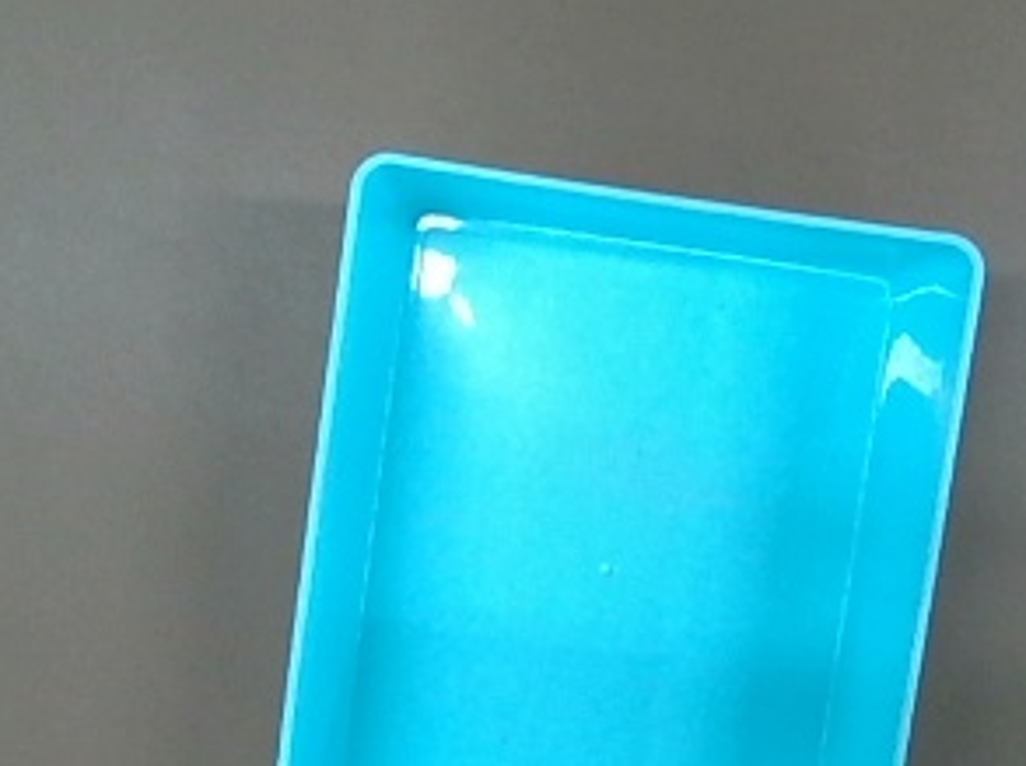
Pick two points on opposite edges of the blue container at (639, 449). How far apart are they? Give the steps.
Real size ≈ 24.8 cm
Edges: (306, 559), (924, 640)
Apparent size = √((924 − 306)² + (640 − 559)²) = 623 px
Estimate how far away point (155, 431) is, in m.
0.61
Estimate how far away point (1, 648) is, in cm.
61.9
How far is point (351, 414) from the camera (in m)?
0.55
